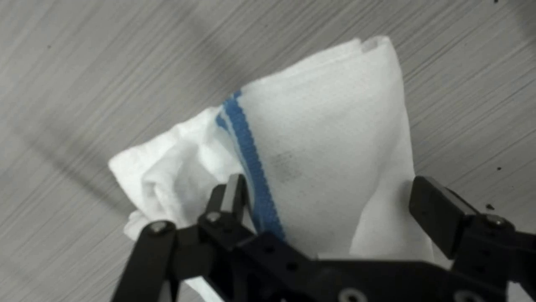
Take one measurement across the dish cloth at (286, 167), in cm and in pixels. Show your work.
Actual size ~ 14.7 cm
Edge pixels: (128, 196), (411, 146)
Size in pixels = sqrt((411 - 128)**2 + (196 - 146)**2) = 287 px
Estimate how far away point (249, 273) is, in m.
0.093
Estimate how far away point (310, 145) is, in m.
0.127
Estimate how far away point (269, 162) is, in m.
0.128
